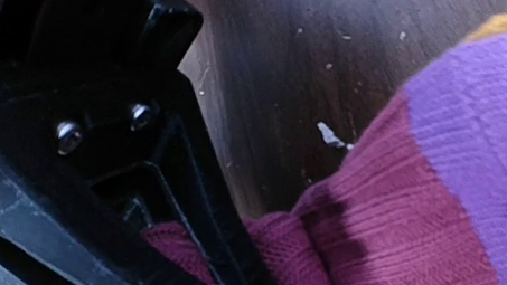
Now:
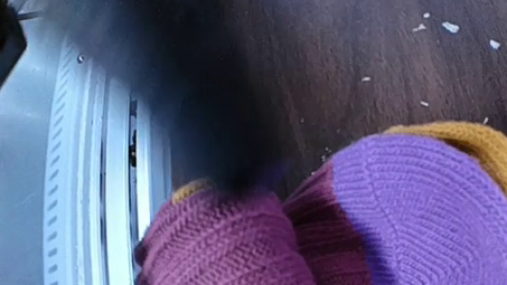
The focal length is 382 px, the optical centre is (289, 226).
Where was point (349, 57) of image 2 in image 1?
[285, 19]
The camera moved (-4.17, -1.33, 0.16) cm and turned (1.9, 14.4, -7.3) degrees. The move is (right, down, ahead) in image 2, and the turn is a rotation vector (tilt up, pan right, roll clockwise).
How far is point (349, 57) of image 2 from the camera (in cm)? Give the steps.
In image 1: (285, 19)
Lens distortion: too large to triangulate
Depth ≈ 11.5 cm
